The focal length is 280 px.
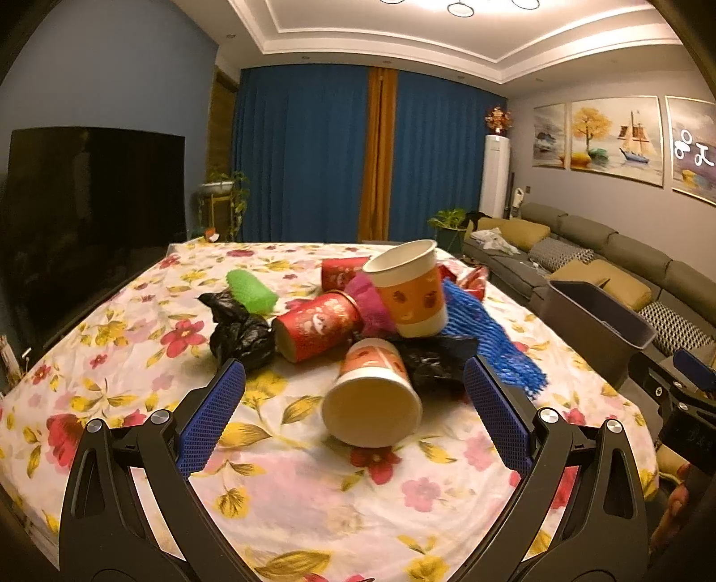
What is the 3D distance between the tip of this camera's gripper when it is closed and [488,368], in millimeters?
64

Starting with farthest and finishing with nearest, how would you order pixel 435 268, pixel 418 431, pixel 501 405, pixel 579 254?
pixel 579 254
pixel 435 268
pixel 418 431
pixel 501 405

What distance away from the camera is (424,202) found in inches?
130.23

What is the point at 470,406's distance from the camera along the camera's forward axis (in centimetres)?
22.7

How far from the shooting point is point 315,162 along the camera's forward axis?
3.051 meters

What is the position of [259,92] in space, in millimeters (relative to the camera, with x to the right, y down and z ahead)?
(-1190, -2408, 2632)

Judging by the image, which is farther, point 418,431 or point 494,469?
point 418,431

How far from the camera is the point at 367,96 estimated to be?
2782 millimetres

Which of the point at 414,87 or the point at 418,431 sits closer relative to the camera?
the point at 418,431

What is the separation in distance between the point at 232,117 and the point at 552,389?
12.435 feet

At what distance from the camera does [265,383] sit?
246 mm

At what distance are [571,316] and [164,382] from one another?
1.817 ft

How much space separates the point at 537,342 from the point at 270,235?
10.985 ft

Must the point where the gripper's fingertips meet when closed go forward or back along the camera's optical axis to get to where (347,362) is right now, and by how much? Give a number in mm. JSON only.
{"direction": "forward", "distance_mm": 82}

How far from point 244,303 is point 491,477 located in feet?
1.126

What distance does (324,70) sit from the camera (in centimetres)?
260.3

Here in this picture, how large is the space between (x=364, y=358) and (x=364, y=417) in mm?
47

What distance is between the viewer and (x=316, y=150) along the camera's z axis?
118.04 inches

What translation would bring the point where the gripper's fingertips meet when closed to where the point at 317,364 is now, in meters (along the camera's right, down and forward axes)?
(-0.040, 0.051, 0.152)

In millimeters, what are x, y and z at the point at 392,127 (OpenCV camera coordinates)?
(465, -1942, 2939)

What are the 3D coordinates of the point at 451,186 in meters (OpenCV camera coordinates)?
(1.258, -1.281, 3.245)

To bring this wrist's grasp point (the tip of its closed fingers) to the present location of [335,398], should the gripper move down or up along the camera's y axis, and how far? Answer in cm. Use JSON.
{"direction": "down", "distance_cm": 4.3}

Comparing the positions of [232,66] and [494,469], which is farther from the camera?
[232,66]

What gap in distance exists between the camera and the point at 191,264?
21.70 inches

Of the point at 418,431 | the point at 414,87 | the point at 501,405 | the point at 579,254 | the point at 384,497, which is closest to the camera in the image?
the point at 501,405

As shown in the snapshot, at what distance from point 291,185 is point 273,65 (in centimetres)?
168.7

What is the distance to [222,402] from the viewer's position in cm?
8.4
